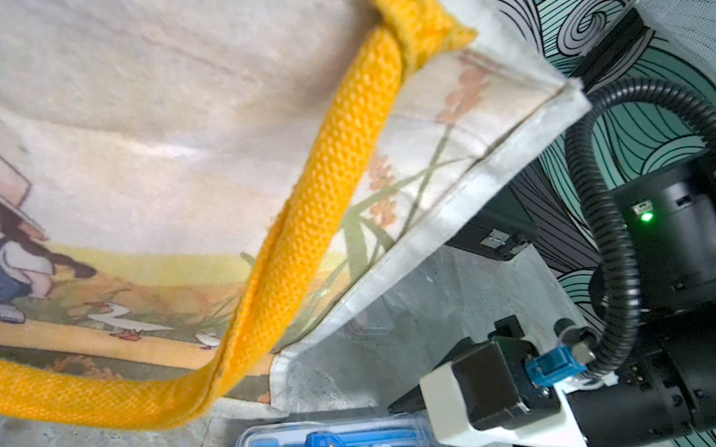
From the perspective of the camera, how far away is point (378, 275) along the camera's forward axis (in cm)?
19.6

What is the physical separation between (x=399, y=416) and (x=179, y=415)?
0.668 feet

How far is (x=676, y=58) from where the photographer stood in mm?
688

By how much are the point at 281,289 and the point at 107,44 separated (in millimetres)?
60

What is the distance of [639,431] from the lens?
22.3 cm

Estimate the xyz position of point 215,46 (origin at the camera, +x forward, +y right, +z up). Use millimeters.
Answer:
(85, -29, 32)

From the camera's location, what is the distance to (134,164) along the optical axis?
10.5 cm

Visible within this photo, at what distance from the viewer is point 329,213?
0.313 ft

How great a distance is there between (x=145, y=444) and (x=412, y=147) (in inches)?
7.54

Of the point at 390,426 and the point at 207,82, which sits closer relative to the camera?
the point at 207,82

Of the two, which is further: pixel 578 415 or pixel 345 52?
pixel 578 415

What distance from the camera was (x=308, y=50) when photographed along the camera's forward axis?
90 mm

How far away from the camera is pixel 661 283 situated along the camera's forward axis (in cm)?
21.8

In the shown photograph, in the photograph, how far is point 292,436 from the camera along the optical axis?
0.776 ft

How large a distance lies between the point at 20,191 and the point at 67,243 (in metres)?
0.02

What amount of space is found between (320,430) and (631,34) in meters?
0.73

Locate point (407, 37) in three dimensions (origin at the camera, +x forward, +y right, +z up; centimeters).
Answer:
(8.5, 0.8, 3.1)

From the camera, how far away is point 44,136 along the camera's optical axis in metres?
0.09

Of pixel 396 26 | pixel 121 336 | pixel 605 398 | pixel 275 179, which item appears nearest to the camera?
pixel 396 26

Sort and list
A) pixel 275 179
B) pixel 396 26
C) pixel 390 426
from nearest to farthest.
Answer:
pixel 396 26, pixel 275 179, pixel 390 426

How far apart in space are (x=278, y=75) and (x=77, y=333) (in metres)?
0.17

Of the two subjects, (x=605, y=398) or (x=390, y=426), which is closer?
(x=605, y=398)

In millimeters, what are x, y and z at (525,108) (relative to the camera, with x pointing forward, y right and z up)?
(143, 50, 32)
